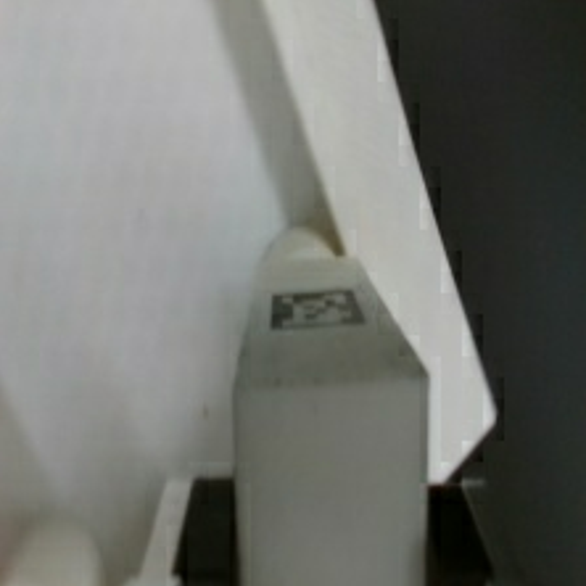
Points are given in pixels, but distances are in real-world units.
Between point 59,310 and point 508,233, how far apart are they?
169 millimetres

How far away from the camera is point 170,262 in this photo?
15.1cm

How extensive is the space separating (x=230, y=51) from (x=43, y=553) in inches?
4.73

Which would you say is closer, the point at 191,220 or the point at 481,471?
the point at 191,220

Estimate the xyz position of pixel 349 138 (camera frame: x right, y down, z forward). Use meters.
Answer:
(0.017, -0.026, 0.124)

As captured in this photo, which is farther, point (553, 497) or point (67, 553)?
point (553, 497)

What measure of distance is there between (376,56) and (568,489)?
14.3 cm

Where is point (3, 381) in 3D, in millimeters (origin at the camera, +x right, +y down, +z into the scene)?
(-105, 18, 153)

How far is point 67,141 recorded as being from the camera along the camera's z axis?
143 mm

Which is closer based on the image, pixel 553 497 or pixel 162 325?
pixel 162 325

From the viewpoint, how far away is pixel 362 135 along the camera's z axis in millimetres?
125

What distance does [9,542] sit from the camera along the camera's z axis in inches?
6.39

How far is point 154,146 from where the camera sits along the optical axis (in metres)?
0.145

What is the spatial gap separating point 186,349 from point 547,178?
5.63 inches

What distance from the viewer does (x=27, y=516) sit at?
16.1cm

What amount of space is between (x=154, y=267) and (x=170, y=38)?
4.5 centimetres

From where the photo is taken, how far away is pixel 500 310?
167 mm

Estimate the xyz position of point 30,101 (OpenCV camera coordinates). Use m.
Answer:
(-0.088, -0.036, 0.141)

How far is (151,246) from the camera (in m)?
0.150

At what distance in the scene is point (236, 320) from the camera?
156 millimetres

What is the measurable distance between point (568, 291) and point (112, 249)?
0.177 m
